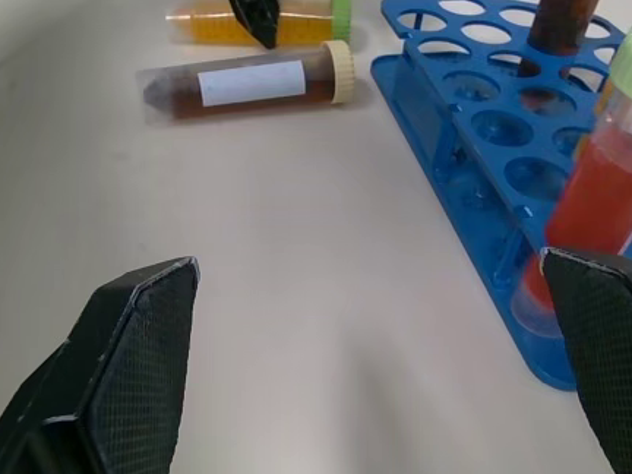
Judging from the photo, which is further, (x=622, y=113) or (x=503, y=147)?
(x=503, y=147)

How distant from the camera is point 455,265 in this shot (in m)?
0.253

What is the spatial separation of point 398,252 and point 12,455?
0.693ft

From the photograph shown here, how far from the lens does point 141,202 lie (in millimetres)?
268

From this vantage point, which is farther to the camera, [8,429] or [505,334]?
[505,334]

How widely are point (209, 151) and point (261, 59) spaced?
0.194ft

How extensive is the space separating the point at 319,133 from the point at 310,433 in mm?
174

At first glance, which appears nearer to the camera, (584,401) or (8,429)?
(8,429)

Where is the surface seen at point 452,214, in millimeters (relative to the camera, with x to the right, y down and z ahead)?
(65, -11, 271)

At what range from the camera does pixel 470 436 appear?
194 mm

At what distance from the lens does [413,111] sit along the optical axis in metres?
0.311

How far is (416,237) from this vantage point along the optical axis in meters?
0.263

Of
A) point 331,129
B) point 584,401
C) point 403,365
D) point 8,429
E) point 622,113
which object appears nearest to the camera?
point 8,429

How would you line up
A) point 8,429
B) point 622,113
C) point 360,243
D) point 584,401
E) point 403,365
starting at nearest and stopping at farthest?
point 8,429 → point 584,401 → point 622,113 → point 403,365 → point 360,243

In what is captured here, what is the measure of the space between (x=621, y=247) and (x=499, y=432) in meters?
0.076

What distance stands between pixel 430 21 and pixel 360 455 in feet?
0.900

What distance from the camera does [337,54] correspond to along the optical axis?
318mm

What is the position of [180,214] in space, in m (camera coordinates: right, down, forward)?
(-0.061, -0.010, 0.264)

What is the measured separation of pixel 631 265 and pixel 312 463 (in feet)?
0.435

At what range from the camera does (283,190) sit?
0.916ft

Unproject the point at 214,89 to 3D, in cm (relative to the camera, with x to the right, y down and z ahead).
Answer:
(-5.2, -7.6, 30.2)

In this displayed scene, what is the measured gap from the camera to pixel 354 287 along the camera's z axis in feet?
0.784

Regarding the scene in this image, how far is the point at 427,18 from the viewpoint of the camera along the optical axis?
0.361 m
